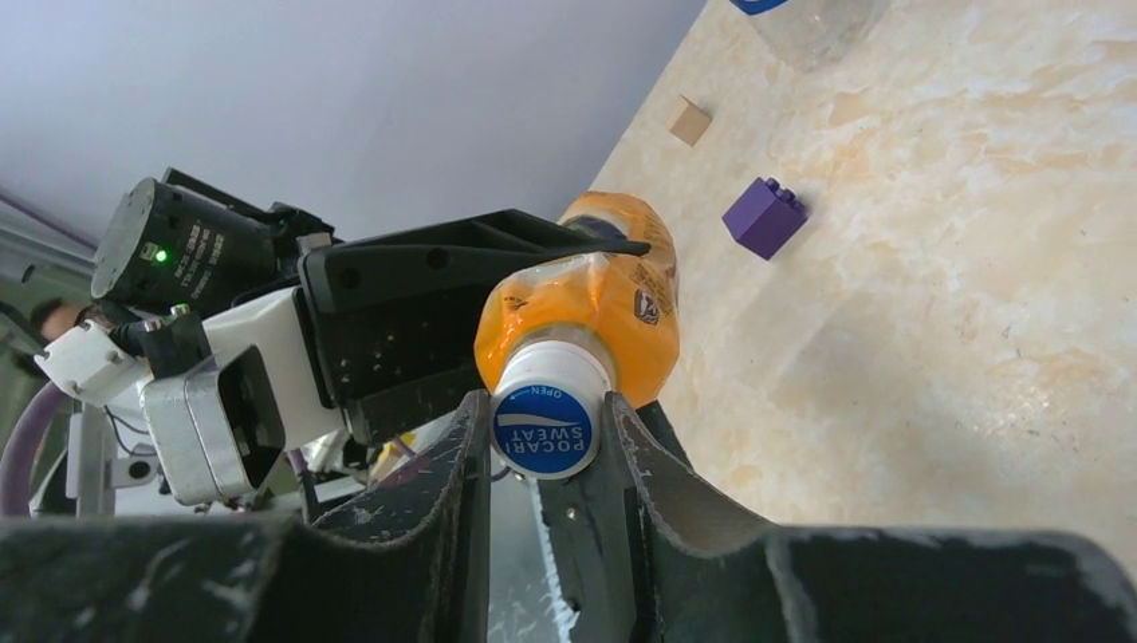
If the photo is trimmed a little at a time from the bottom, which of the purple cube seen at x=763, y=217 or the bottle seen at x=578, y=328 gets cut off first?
The bottle.
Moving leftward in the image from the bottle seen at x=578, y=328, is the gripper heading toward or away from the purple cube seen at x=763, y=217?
Away from.
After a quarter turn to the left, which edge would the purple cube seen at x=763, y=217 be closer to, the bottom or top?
Top.
